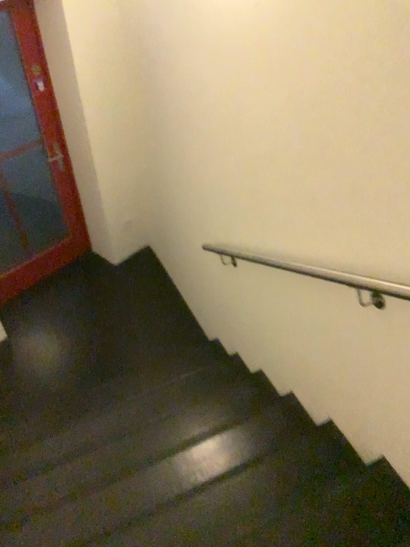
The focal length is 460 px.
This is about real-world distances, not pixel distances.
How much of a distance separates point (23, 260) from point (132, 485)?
2347 mm

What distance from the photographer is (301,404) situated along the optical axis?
2.23 meters

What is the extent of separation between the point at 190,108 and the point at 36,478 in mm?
1982

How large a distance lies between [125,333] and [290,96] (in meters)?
2.36

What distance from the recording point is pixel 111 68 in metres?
3.00

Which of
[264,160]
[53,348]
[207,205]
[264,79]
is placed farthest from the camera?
[53,348]

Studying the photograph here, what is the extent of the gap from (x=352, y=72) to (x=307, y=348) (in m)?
1.16

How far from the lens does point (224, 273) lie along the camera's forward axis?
266 cm

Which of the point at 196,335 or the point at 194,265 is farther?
the point at 196,335

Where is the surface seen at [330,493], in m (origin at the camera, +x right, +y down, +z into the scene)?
(0.47, 0.84, 1.70)

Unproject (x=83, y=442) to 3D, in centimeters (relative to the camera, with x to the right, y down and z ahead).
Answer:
(-63, 91, 240)

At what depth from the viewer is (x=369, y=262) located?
1433 mm

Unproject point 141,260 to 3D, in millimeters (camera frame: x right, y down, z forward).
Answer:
(-557, -62, 4043)

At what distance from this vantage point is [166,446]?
219 cm

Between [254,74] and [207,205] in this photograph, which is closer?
[254,74]

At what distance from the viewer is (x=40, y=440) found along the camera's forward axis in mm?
2521

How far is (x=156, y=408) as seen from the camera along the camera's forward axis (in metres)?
2.59

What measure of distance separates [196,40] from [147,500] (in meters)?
2.00

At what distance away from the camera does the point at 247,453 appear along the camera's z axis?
2.04 meters

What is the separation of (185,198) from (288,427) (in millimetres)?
1487

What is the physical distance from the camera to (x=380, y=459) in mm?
1706

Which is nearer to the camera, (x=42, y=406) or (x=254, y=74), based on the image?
(x=254, y=74)

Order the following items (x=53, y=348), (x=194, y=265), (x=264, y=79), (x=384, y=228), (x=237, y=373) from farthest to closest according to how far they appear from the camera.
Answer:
1. (x=53, y=348)
2. (x=194, y=265)
3. (x=237, y=373)
4. (x=264, y=79)
5. (x=384, y=228)
